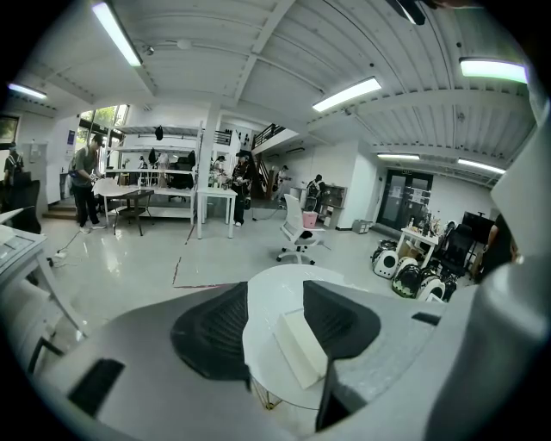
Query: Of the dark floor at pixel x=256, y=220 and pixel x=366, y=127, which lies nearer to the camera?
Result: I'd need a view that shows the dark floor, and this one doesn't.
Query: Say which is nearer to the lens: pixel x=172, y=200 or the office chair at pixel x=297, y=233.
Result: The office chair at pixel x=297, y=233.
